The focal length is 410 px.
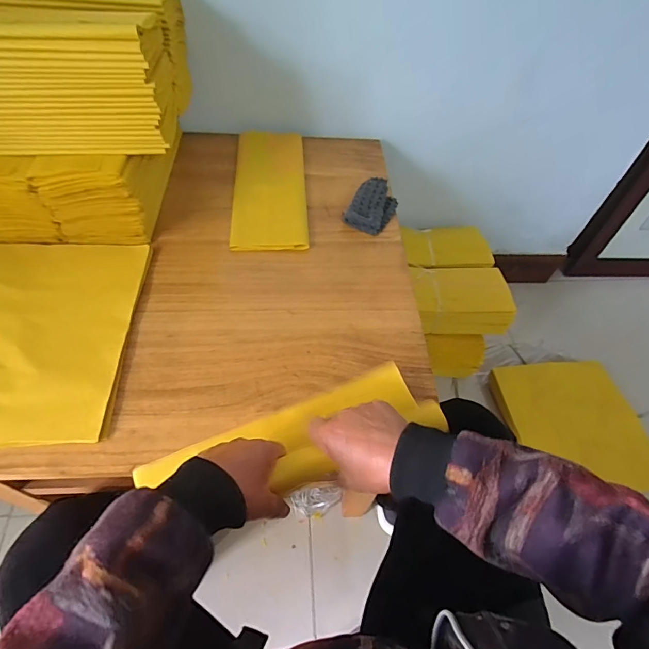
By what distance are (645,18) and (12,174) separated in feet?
3.634

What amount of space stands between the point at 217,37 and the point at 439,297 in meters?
0.628

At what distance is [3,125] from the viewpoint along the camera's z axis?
0.541 meters

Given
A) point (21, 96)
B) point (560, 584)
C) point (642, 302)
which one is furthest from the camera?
point (642, 302)

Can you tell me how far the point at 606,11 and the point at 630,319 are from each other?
90.6 cm

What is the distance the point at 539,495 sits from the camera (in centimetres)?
28.8

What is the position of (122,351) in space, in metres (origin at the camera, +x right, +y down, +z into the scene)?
(-0.252, 0.033, 0.508)

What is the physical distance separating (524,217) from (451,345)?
47.1 centimetres

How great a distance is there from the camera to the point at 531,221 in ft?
3.563

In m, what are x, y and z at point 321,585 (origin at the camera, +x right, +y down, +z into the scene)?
(-0.005, 0.493, 0.769)

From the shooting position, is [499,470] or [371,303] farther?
[371,303]

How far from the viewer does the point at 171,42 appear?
58.7 centimetres

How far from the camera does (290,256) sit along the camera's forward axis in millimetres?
626

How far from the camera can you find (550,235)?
1086 millimetres

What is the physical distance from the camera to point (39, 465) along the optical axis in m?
0.429

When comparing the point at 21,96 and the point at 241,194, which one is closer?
the point at 21,96

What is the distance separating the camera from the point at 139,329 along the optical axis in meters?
0.535

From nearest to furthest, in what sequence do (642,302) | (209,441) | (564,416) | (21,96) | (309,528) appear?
(209,441) < (21,96) < (309,528) < (564,416) < (642,302)

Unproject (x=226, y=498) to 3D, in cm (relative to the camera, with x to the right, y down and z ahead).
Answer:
(-8.0, 14.1, 33.1)

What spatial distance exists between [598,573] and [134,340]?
1.705 ft

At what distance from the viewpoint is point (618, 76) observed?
84.4 centimetres

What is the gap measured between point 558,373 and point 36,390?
3.429 ft

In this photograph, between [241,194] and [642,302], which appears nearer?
[241,194]
